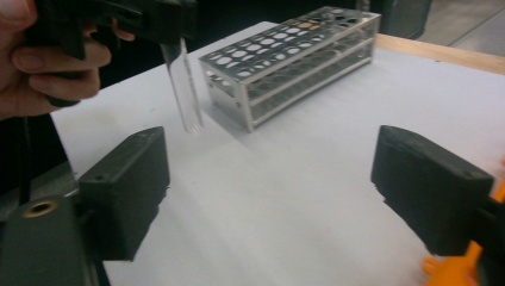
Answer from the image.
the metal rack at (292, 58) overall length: 25.8 centimeters
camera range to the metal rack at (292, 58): 30.8 centimeters
